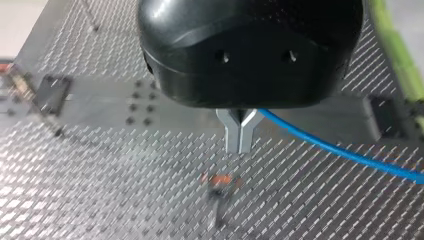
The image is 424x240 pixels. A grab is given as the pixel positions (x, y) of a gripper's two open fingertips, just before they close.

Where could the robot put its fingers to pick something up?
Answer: [[12, 98], [38, 86]]

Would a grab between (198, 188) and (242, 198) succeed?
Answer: Yes

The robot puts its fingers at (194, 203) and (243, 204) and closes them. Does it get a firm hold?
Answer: Yes

